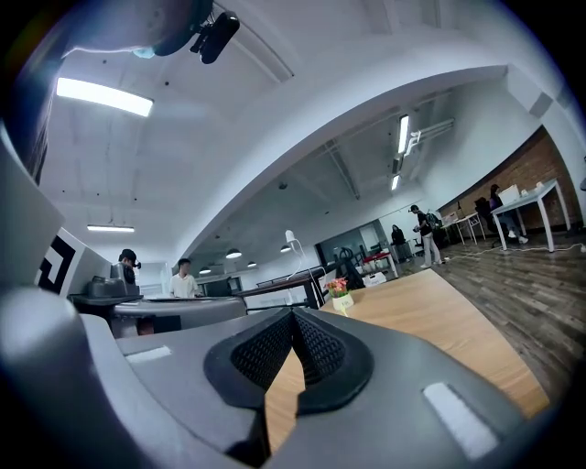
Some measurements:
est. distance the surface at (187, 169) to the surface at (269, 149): 1.87 m.
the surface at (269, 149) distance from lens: 1.35 m.
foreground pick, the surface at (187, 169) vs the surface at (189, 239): The surface at (187, 169).
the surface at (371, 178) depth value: 4.23 m.
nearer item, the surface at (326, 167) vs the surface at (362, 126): The surface at (362, 126).
